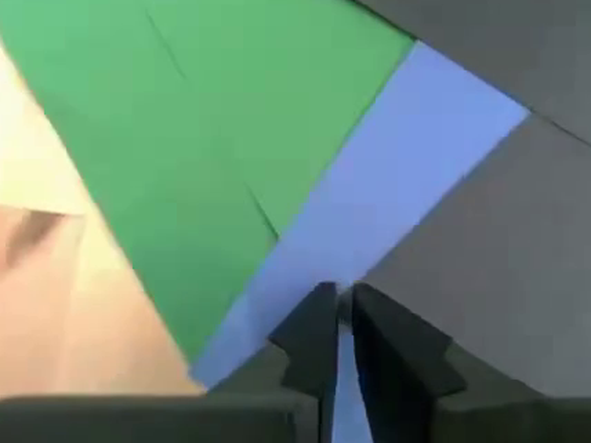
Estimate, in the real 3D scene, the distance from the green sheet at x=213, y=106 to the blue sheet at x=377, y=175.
4.9 cm
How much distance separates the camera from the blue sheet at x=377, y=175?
That's 12.8 cm.
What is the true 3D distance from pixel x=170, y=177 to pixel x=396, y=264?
My estimate is 6.5 cm.
